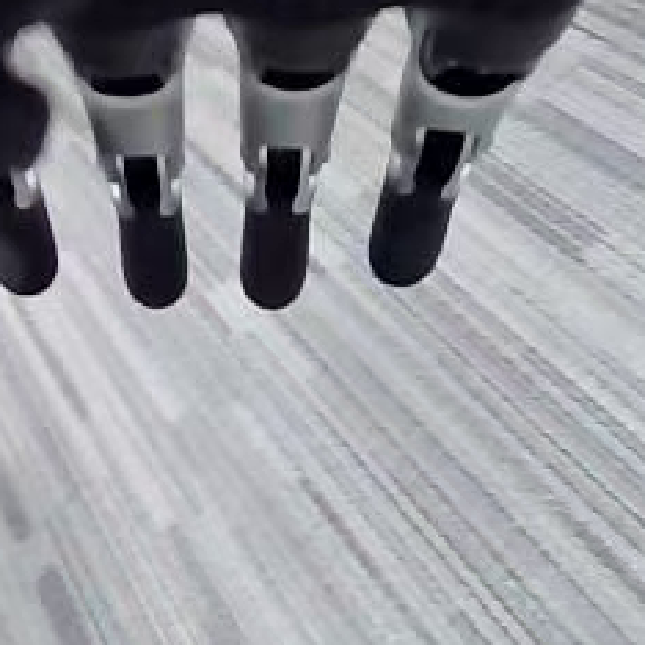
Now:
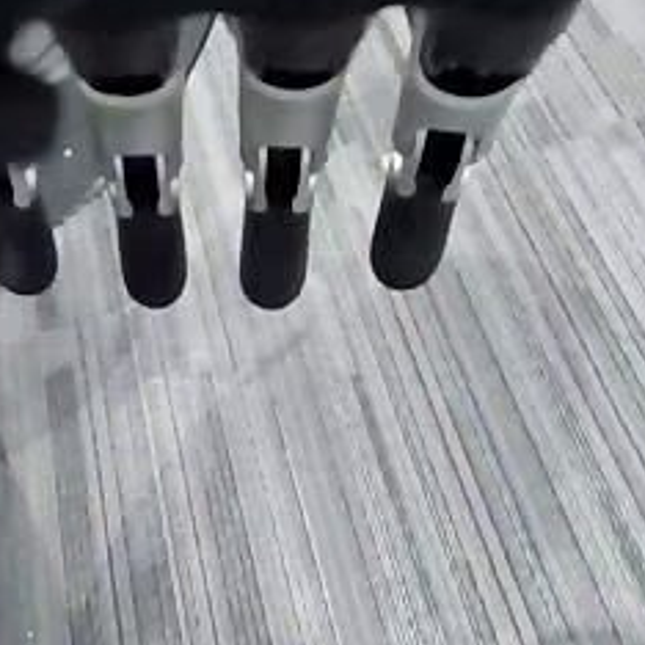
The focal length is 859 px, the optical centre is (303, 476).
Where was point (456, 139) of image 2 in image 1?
on the gripper
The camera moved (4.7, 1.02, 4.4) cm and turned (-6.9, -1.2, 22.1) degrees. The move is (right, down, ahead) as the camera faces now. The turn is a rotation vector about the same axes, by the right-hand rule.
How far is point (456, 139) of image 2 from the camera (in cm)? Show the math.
In image 1: it moves with the camera, so can't triangulate
Depth ≈ 15.0 cm
